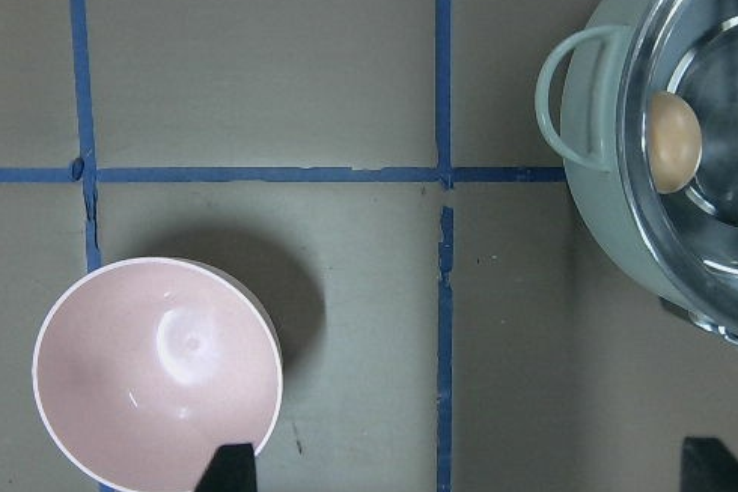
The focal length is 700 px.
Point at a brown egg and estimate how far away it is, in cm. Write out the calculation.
Pixel: (673, 139)
Edge pixels: (673, 95), (673, 191)
Span in pixels = 191 - 95 = 96 px
Physical span ~ 5.4 cm
Distance = focal length * physical span / span in pixels = 700 * 5.4 / 96 = 39.4 cm
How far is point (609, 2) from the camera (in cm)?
40.1
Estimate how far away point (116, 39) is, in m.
0.456
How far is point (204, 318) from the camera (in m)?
0.472
